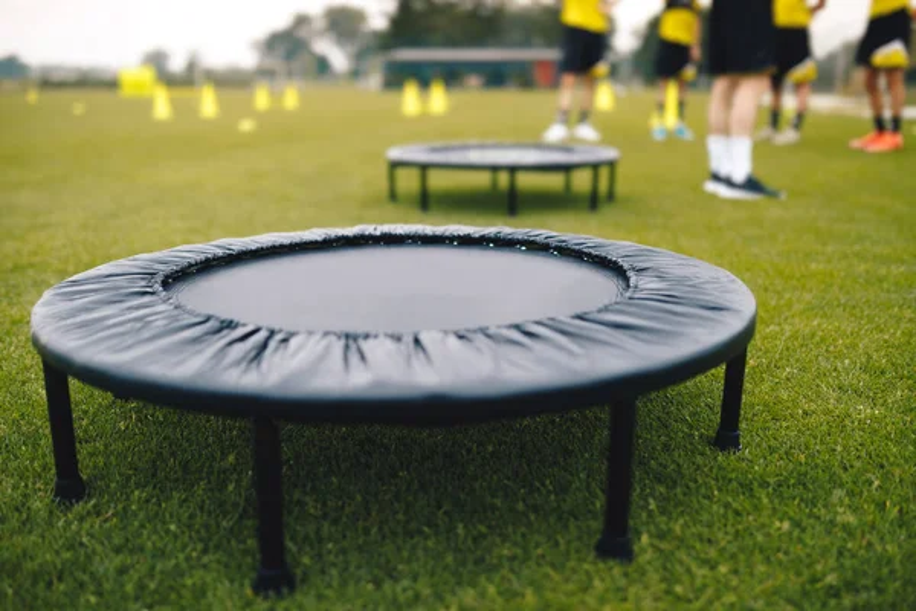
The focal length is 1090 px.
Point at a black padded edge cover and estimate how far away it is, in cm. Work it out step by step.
Position in the image: (393, 367)
Opposite edges: (32, 336), (753, 330)
Apparent size = sqrt((753 - 32)^2 + (336 - 330)^2) = 721 px
True size ≈ 101.5 cm
Depth = focal length * true size / apparent size = 1090 * 101.5 / 721 = 153.4 cm
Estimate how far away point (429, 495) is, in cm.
164.2
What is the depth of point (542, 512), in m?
1.617
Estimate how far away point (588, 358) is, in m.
1.515
